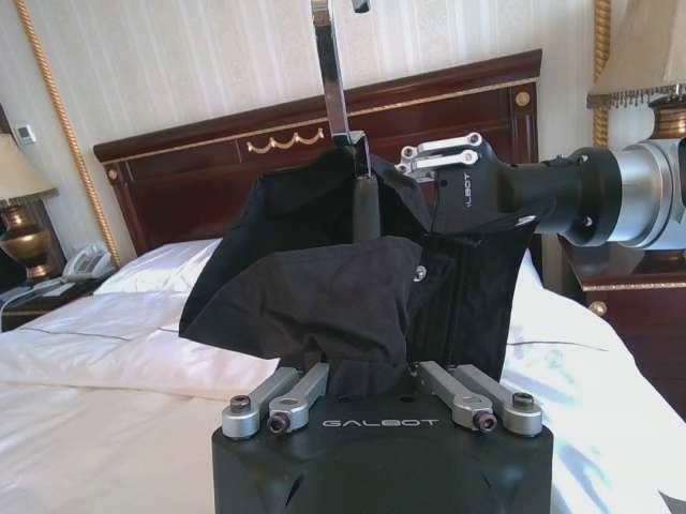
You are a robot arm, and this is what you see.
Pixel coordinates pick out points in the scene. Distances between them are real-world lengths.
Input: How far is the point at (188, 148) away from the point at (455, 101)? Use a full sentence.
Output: A string stretched from the point at (188, 148) to the point at (455, 101) would measure 1.17 m.
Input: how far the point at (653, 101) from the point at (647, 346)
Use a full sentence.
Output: A string stretched from the point at (653, 101) to the point at (647, 346) would measure 0.70 m.
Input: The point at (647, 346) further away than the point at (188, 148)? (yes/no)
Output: no
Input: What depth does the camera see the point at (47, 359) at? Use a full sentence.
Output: The range from the camera to the point at (47, 359) is 1.14 m.
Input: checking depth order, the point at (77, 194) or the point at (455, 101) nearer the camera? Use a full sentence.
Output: Out of the point at (77, 194) and the point at (455, 101), closest to the camera is the point at (455, 101).
